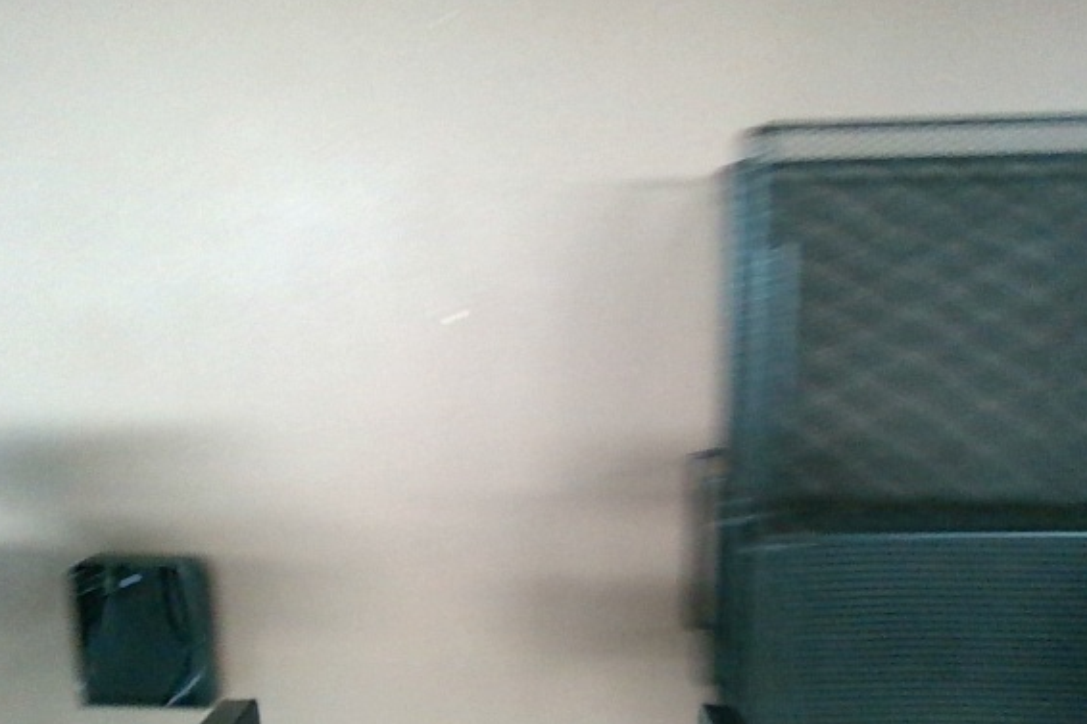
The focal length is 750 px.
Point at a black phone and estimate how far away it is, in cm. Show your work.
Location: (143, 628)
Opposite edges: (73, 630), (216, 630)
Apparent size = 216 - 73 = 143 px
Actual size ≈ 7.6 cm
Depth = focal length × actual size / apparent size = 750 × 7.6 / 143 = 39.9 cm
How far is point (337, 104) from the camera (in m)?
0.356
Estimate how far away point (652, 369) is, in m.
0.362
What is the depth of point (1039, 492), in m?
0.352
